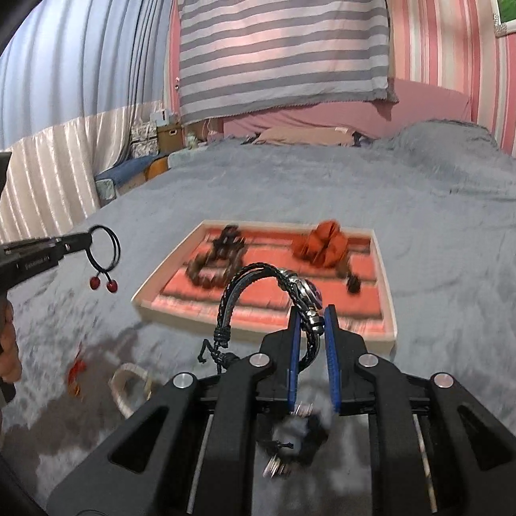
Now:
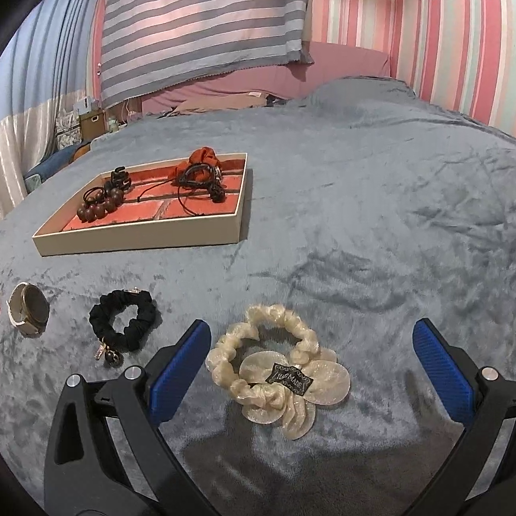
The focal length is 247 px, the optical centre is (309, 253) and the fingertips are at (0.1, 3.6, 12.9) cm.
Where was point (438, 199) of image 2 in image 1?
out of view
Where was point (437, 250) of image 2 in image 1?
out of view
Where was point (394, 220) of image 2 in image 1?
[509, 332]
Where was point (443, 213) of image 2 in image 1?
out of view
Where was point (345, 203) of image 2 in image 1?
[472, 309]
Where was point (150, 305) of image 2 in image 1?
[321, 426]
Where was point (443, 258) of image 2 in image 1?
out of view
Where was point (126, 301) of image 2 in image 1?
[289, 415]
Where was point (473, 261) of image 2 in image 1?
out of view
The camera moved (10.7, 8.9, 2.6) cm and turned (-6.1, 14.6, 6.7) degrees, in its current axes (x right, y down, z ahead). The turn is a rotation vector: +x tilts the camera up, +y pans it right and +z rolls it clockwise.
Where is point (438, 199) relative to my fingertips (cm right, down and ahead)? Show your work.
Same point in image 1: out of view, so can't triangulate
Depth ≈ 29.4 cm
Right of the camera ≈ 17.3 cm
Down from the camera ≈ -7.2 cm
Offset = (right, down, depth) − fingertips = (17.3, -7.2, 29.4) − (0.1, 3.6, 12.9) = (17.2, -10.8, 16.5) cm
Would the fingertips close on that exact spot? no
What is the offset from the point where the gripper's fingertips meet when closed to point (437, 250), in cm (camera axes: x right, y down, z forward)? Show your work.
Same point in image 1: out of view, so can't triangulate
Depth ≈ 23.7 cm
Right of the camera ≈ 13.6 cm
Down from the camera ≈ -0.3 cm
Offset = (right, down, depth) − fingertips = (13.6, -0.3, 23.7) − (0.1, 3.6, 12.9) = (13.5, -3.9, 10.8) cm
Would the fingertips close on that exact spot? no
